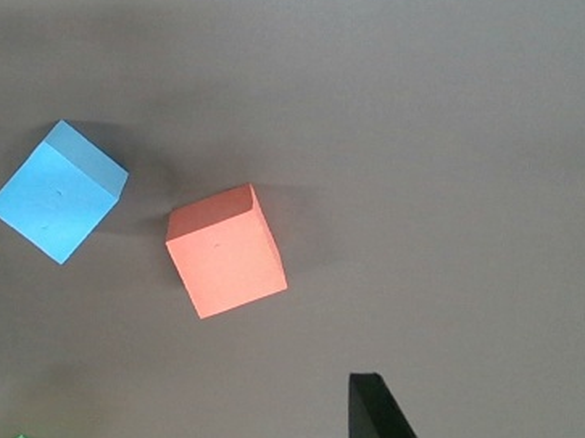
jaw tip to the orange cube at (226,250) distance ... 242 millimeters.
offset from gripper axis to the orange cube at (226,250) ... 26 millimeters to the right / 27 millimeters down.
